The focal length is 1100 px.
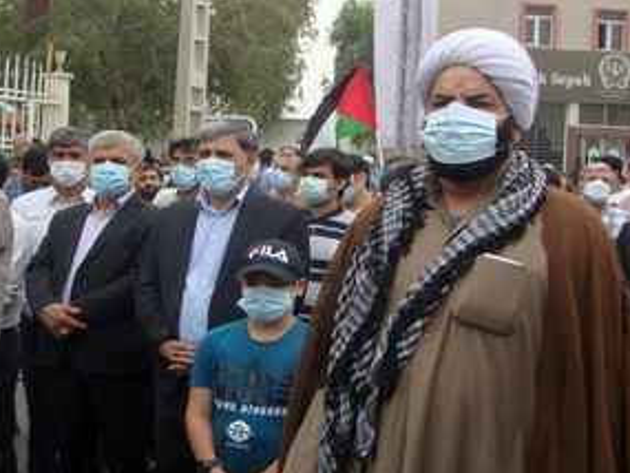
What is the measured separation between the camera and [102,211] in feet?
17.7

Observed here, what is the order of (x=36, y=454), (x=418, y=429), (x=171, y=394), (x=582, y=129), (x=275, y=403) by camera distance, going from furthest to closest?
1. (x=582, y=129)
2. (x=36, y=454)
3. (x=171, y=394)
4. (x=275, y=403)
5. (x=418, y=429)

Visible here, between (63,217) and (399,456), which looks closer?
(399,456)

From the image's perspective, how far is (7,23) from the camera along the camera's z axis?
26492 millimetres

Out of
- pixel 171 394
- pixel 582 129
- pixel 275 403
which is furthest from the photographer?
pixel 582 129

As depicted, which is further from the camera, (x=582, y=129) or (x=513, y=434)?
(x=582, y=129)

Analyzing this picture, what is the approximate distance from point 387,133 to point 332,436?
246 inches

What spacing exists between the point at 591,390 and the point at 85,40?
24.8 m

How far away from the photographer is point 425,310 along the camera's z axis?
2.62 metres

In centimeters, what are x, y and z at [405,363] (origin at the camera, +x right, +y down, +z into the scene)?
(21, 30, 262)

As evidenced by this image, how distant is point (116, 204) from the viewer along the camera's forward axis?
5357 mm

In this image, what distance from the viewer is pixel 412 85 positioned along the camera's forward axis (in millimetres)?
8713

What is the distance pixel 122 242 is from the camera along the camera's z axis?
5181 mm

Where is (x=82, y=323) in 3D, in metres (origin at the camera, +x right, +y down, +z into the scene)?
(-1.07, 0.40, 5.00)

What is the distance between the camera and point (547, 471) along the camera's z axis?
2524mm

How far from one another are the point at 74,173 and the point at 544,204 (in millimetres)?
3981

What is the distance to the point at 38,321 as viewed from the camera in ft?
17.6

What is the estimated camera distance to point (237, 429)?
3.91m

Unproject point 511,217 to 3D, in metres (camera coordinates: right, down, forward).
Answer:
(0.47, -0.05, 2.63)

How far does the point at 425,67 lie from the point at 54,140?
151 inches

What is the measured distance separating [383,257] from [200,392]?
147 cm

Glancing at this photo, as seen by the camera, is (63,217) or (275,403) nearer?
(275,403)

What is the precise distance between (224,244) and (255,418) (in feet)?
3.40
